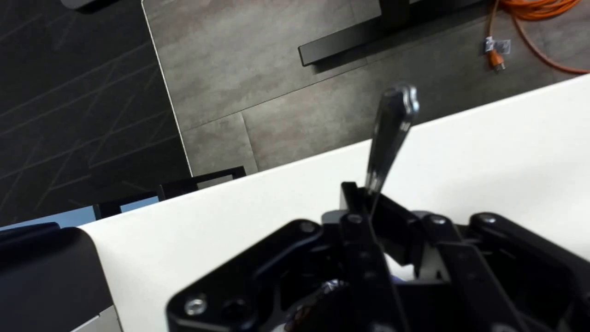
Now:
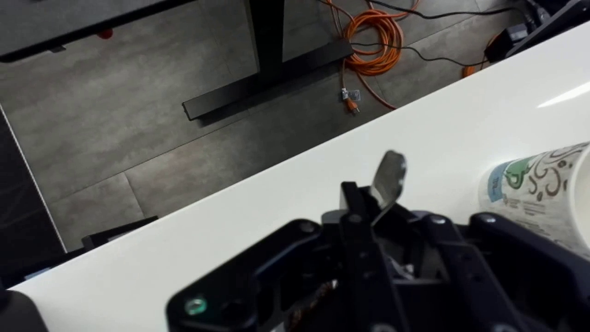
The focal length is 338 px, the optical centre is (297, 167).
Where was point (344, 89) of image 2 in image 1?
[489, 38]
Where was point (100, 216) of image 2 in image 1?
[219, 148]
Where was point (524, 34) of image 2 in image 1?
out of view
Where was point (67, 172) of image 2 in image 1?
[197, 106]
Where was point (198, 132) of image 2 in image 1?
[312, 79]
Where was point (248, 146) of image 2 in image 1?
[360, 99]
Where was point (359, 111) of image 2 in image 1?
[505, 68]
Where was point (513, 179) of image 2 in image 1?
out of view
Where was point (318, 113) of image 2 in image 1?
[448, 67]
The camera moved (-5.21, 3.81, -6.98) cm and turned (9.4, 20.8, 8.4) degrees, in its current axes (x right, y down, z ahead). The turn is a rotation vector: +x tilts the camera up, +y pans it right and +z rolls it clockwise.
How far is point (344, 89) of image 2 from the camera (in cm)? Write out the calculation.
Match in image 1: (489, 38)
Lens distortion: small
Without the rotation = (489, 38) rotated by (-9.4, -20.8, -8.4) degrees = (331, 95)
Shift in x = 331 - 344 = -13 px
Pixels from centre = 331 - 297 = 34 px
Depth = (focal length * move right - pixels from centre * move ahead) / shift = (338 * (-5.21) - 34 * (-6.98)) / (-13) = (-1760.98 - (-237.32)) / (-13) = -1523.66 / (-13) = 117.2 cm
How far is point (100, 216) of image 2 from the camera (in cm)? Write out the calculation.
Match in image 1: (219, 148)
Lens distortion: small
Without the rotation = (219, 148) rotated by (-9.4, -20.8, -8.4) degrees = (72, 230)
Shift in x = 72 - 100 = -28 px
Pixels from centre = 72 - 297 = -225 px
Depth = (focal length * move right - pixels from centre * move ahead) / shift = (338 * (-5.21) - (-225) * (-6.98)) / (-28) = (-1760.98 - 1570.5) / (-28) = -3331.48 / (-28) = 119.0 cm
